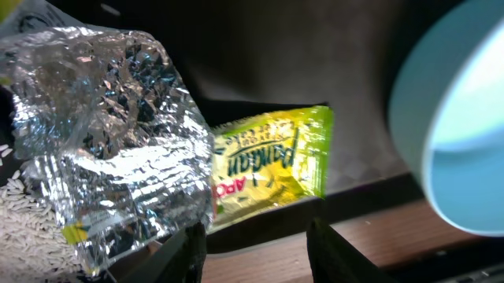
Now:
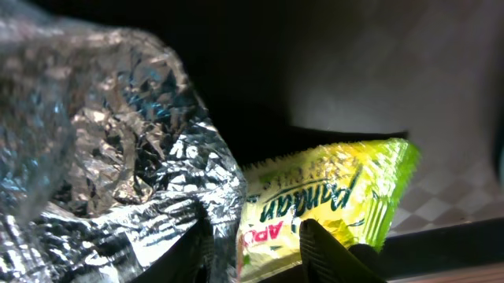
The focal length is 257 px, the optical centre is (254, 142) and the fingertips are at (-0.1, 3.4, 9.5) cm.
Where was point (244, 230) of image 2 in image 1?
[216, 181]
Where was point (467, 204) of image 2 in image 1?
[379, 163]
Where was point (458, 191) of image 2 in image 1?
[369, 152]
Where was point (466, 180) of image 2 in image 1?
[372, 142]
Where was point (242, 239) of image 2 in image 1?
[215, 190]
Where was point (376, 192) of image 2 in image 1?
[312, 150]
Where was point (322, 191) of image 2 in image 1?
[273, 151]
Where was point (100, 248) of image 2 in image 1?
[108, 193]
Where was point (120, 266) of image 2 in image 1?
[122, 210]
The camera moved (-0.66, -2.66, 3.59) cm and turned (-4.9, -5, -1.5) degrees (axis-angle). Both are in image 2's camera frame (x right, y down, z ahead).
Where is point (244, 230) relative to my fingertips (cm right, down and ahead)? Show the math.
Same point in image 1: (216, 181)
Lens distortion: small
With the camera's turn undone = (216, 181) rotated by (4.9, 5, 1.5) degrees = (238, 158)
Disparity in y = 158 - 230 = -72 px
Pixels from centre = 158 - 142 = 16 px
Depth = (focal length * move down - pixels from centre * move ahead) / disparity = (257 * (-2.66) - 16 * 3.59) / (-72) = (-683.62 - 57.44) / (-72) = -741.06 / (-72) = 10.3 cm
Right of the camera = (x - centre x) * depth / focal length = (244 - 254) * 10.3 / 257 = -0.4 cm
Down from the camera = (y - centre y) * depth / focal length = (230 - 142) * 10.3 / 257 = 3.5 cm
From the fingertips = (right, down, depth) - fingertips = (-0.4, 3.5, 10.3) - (-0.1, 3.4, 9.5) = (-0.3, 0.1, 0.8) cm
Between the fingers? maybe
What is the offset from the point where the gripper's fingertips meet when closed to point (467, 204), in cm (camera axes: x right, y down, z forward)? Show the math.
Same point in image 1: (379, 163)
Lens distortion: small
With the camera's turn undone = (379, 163) rotated by (4.9, 5, 1.5) degrees = (407, 145)
Disparity in x = 407 - 467 = -60 px
Pixels from centre = 407 - 254 = 153 px
Depth = (focal length * move right - pixels from centre * move ahead) / disparity = (257 * (-0.66) - 153 * 3.59) / (-60) = (-169.62 - 549.27) / (-60) = -718.89 / (-60) = 12.0 cm
Right of the camera ~ 10.1 cm
Down from the camera ~ 3.0 cm
From the fingertips = (right, down, depth) - fingertips = (10.1, 3.0, 12.0) - (-0.1, 3.4, 9.5) = (10.2, -0.4, 2.5) cm
Between the fingers? no
